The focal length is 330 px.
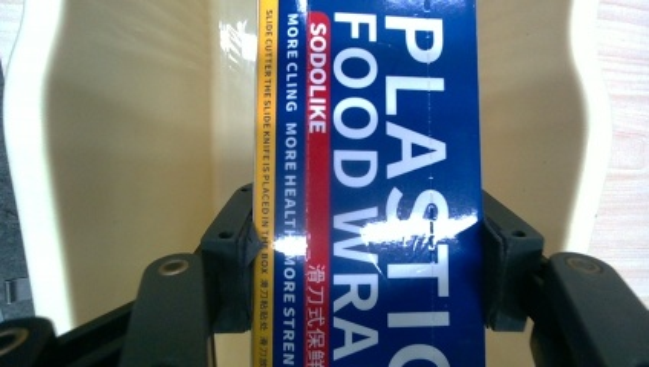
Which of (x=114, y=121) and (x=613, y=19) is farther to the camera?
(x=613, y=19)

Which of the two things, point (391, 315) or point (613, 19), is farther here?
point (613, 19)

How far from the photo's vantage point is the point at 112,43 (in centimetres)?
11.1

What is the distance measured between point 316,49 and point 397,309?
6.2 cm

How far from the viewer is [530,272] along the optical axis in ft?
0.229

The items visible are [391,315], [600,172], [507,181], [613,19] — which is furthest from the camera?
[613,19]

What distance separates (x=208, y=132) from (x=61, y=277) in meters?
0.147

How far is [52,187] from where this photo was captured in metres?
0.086

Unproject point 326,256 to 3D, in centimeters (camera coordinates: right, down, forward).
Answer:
(0.0, 1.6, 7.6)

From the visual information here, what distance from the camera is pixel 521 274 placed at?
0.229ft

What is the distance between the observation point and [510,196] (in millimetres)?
130

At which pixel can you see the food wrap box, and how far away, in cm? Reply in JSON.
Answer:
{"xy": [383, 153], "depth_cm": 7.8}

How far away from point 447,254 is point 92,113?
0.110 meters

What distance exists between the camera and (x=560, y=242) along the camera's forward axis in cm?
10.8

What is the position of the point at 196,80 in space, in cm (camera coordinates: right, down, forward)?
(-7.7, -6.2, 19.8)

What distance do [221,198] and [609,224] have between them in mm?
333

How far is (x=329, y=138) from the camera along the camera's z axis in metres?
0.076

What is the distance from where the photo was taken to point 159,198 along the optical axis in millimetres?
150
